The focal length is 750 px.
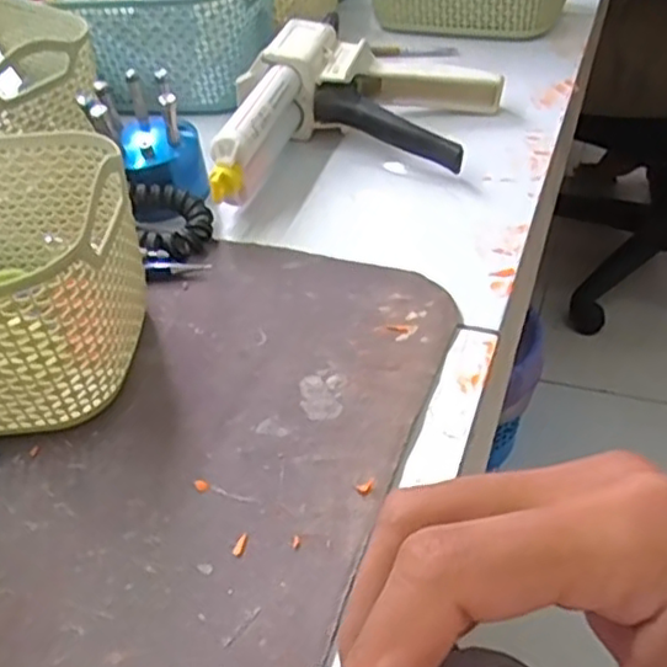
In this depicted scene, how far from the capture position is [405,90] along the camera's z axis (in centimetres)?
49.1

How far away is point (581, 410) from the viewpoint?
4.314 feet

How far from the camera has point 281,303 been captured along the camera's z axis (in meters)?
0.365

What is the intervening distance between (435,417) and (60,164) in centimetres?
20.5

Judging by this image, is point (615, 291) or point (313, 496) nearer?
point (313, 496)

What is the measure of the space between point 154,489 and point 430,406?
4.51 inches

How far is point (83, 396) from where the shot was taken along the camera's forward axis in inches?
11.84

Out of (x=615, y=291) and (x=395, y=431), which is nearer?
(x=395, y=431)

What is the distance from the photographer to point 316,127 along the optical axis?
48.8 centimetres

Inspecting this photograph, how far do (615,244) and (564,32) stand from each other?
106.5 cm

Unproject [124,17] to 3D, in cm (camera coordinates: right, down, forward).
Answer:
(-13.6, -20.5, 48.6)

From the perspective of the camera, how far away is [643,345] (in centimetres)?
138.9

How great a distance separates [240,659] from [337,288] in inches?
7.31

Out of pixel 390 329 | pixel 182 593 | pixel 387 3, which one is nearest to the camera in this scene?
pixel 182 593

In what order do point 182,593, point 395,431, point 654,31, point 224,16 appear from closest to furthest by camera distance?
point 182,593, point 395,431, point 224,16, point 654,31

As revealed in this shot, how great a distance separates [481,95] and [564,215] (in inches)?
45.44

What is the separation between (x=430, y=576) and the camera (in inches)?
5.51

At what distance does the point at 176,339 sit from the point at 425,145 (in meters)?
0.193

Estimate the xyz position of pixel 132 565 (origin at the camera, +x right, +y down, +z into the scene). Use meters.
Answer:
(-0.070, 0.081, 0.263)

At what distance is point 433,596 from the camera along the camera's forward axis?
139 millimetres

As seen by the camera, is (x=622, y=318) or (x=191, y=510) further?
(x=622, y=318)

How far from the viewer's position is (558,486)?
166 mm

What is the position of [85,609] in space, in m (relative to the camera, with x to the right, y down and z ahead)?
(-0.083, 0.093, 0.252)
